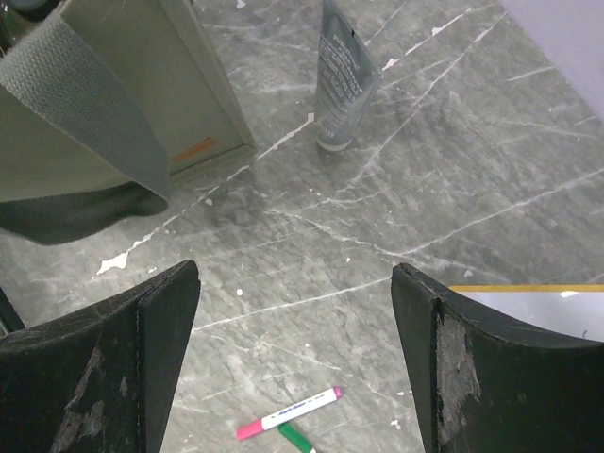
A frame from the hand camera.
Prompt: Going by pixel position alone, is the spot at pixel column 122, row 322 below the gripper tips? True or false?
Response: True

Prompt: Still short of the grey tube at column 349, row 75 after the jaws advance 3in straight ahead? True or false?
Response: True

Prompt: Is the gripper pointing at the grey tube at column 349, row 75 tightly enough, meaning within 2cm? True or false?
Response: False

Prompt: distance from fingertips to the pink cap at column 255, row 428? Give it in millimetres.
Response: 331mm

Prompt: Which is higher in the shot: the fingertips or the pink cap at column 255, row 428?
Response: The fingertips

